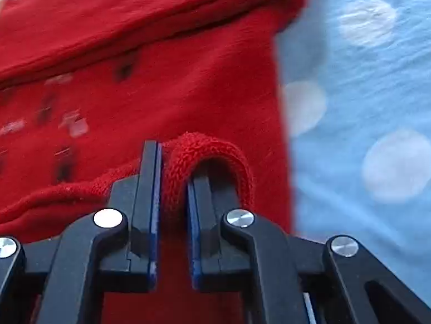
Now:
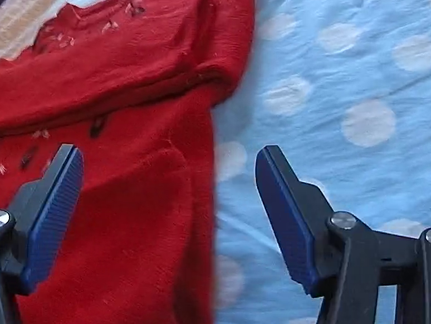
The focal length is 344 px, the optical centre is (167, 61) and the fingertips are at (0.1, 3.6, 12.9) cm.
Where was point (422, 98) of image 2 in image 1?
out of view
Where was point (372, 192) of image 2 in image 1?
out of view
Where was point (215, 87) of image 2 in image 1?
[276, 10]
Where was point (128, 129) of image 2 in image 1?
[167, 68]
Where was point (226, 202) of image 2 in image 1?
[305, 163]
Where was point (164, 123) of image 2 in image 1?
[214, 59]
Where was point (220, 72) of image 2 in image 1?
out of view
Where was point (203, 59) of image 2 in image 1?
out of view
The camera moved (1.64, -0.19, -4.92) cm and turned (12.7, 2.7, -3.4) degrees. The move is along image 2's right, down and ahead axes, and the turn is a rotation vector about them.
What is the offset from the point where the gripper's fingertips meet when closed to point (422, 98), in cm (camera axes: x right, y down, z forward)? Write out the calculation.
Match in image 1: out of view, so can't triangulate
Estimated depth ≈ 13.9 cm
Right of the camera ≈ 13.1 cm
Down from the camera ≈ 1.9 cm
From the fingertips = (right, down, depth) - fingertips = (13.1, 1.9, 13.9) - (0.1, 3.6, 12.9) = (13.0, -1.7, 1.0) cm
Would the fingertips close on that exact spot? no
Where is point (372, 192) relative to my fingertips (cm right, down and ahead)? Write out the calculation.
Match in image 1: out of view, so can't triangulate
Estimated depth ≈ 12.6 cm
Right of the camera ≈ 9.2 cm
Down from the camera ≈ 5.9 cm
From the fingertips = (right, down, depth) - fingertips = (9.2, 5.9, 12.6) - (0.1, 3.6, 12.9) = (9.1, 2.3, -0.3) cm
Would the fingertips close on that exact spot? no
